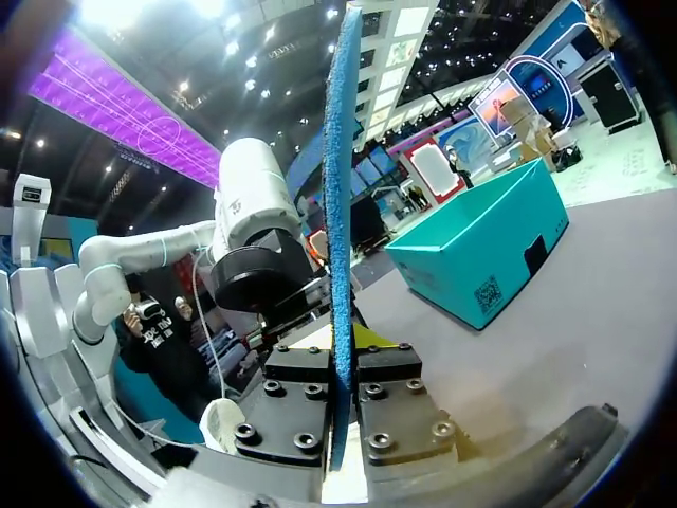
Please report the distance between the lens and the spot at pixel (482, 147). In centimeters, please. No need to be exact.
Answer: 625 centimeters
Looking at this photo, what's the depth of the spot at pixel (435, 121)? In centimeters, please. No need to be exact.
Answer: 757 centimeters
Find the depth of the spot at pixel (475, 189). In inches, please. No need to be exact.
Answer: 21 inches
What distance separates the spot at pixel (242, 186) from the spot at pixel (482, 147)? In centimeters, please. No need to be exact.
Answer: 849 centimeters
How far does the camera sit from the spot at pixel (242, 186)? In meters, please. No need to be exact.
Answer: 0.25 meters
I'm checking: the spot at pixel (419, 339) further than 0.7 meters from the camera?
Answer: nope
